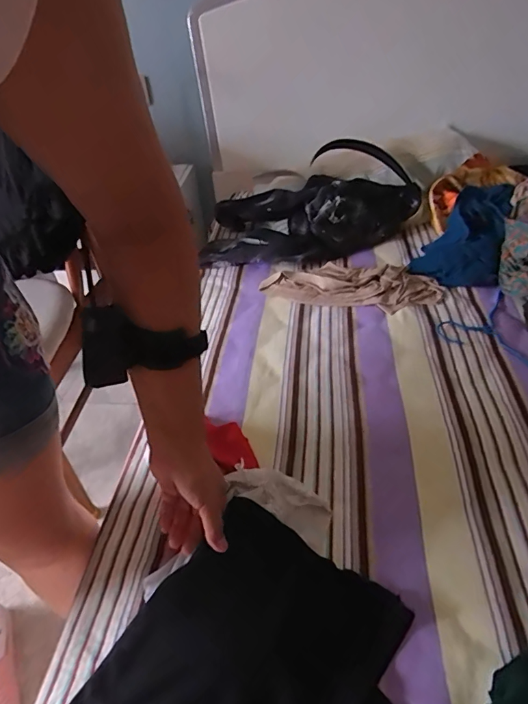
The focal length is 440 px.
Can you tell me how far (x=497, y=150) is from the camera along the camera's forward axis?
4.526 feet

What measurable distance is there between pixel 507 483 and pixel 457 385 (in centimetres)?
18.5

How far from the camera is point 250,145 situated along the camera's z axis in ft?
4.458

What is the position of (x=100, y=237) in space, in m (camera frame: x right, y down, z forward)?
(-0.135, -0.095, 0.363)

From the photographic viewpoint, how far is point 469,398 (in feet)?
2.312

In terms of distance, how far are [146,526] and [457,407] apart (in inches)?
19.41

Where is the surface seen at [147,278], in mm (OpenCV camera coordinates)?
(-98, -62, 370)

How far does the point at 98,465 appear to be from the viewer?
1.200 m

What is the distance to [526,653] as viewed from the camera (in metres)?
0.427

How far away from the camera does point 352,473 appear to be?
0.603 m

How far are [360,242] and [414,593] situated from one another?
2.492 ft

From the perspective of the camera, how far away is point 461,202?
1019mm

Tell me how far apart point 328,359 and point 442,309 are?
270mm

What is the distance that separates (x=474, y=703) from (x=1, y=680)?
816mm

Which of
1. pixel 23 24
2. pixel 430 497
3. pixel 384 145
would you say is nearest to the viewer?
pixel 23 24

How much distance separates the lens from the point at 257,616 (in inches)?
18.31

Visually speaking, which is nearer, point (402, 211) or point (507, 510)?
point (507, 510)

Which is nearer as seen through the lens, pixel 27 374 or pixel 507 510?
pixel 27 374

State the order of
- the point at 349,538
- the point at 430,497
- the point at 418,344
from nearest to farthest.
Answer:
the point at 349,538 → the point at 430,497 → the point at 418,344

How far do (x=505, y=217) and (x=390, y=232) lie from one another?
0.252 metres

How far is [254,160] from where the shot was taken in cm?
134.5

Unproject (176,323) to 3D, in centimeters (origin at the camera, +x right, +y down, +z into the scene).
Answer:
(-7.9, -2.5, 39.4)

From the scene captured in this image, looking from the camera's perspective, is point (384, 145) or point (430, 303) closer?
point (430, 303)
